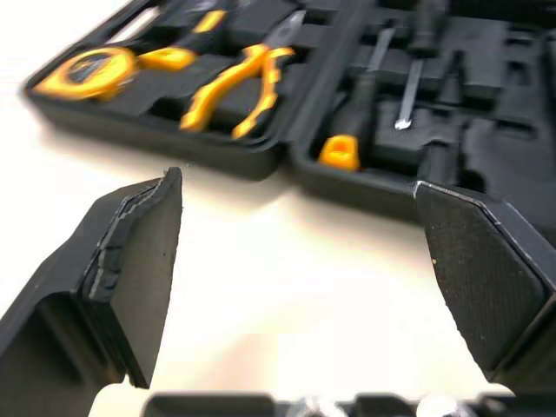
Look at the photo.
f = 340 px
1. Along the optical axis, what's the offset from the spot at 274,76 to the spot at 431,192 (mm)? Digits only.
-128
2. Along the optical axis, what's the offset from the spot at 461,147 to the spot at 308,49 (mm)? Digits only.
56
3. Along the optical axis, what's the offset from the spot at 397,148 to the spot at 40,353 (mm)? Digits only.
-131
